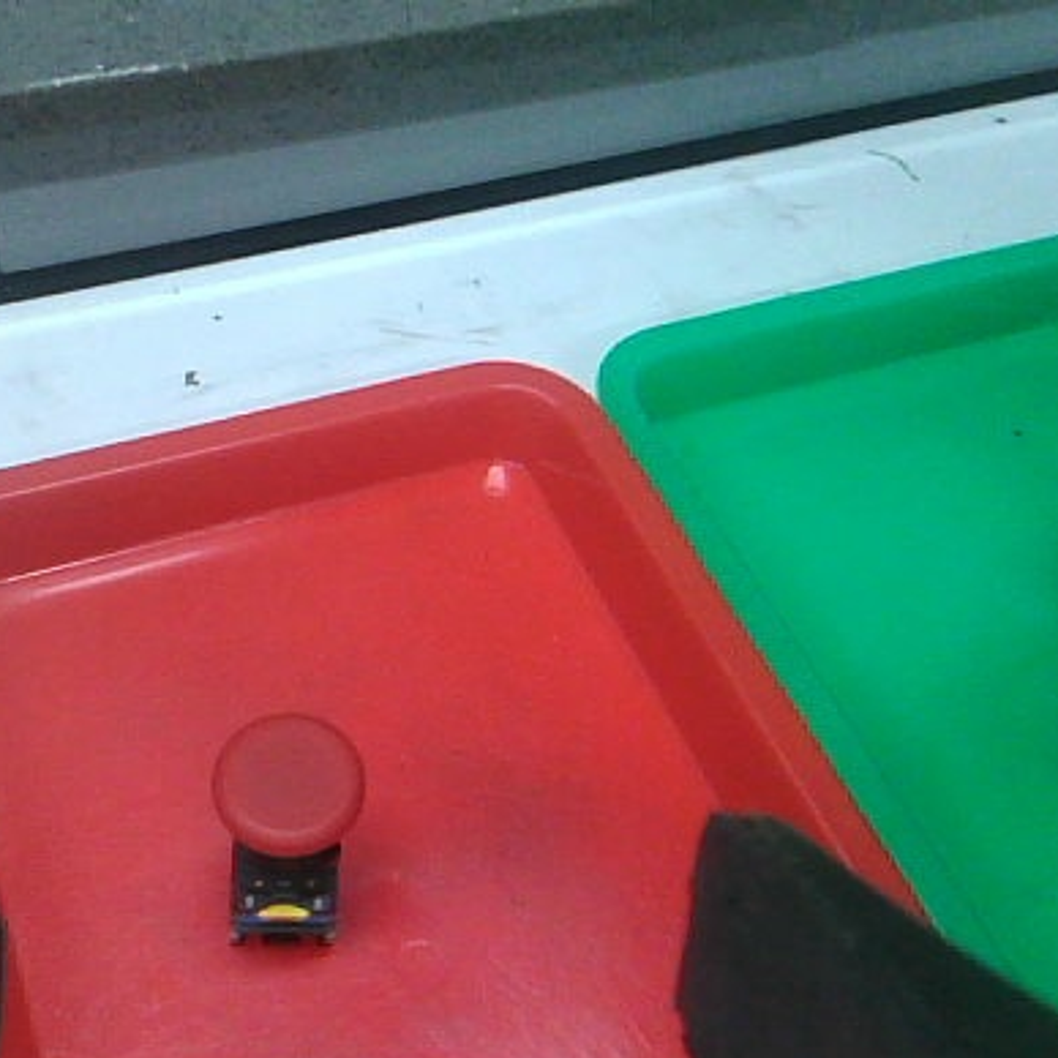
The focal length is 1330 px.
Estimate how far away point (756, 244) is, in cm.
58.5
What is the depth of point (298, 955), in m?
0.379
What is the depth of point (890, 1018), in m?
0.083
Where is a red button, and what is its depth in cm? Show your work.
Position in the image: (287, 778)
Edge pixels: (214, 785), (364, 785)
Apparent size = 364 - 214 = 150 px
Real size ≈ 3.7 cm
Distance from the camera = focal length × real size / apparent size = 1330 × 3.7 / 150 = 32.8 cm
